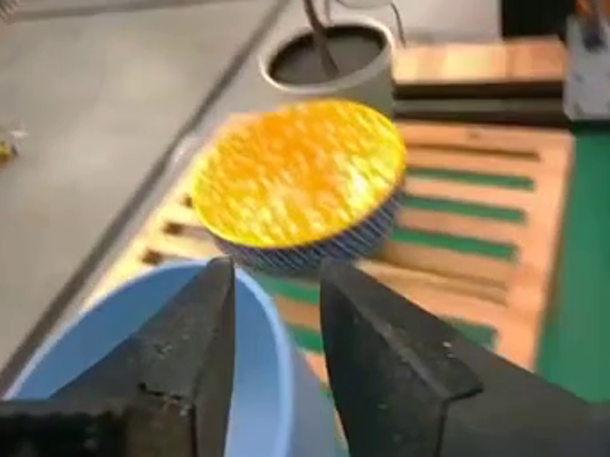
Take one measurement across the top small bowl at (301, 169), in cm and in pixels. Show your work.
True size ≈ 11.8 cm
Edge pixels: (197, 208), (401, 140)
Apparent size = sqrt((401 - 197)^2 + (208 - 140)^2) = 215 px
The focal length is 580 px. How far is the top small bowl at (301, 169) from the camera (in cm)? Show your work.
Depth = focal length * true size / apparent size = 580 * 11.8 / 215 = 31.8 cm
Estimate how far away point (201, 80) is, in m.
2.63
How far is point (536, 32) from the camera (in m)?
0.91
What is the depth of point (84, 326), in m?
0.24
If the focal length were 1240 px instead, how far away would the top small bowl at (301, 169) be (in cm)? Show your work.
Depth = focal length * true size / apparent size = 1240 * 11.8 / 215 = 68.1 cm
